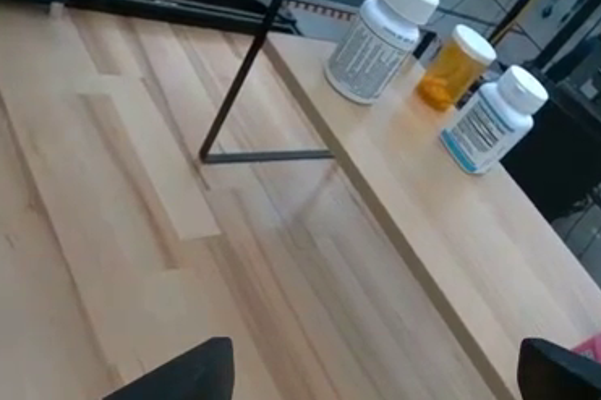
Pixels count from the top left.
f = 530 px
Question: To place the bottle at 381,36 at the cap at 522,91, which direction across the image would it travel, left or right?
Answer: right

Question: Would the fingertips undershoot the cap at 522,91 if the gripper advanced 0.2m? (yes/no)
Answer: Yes

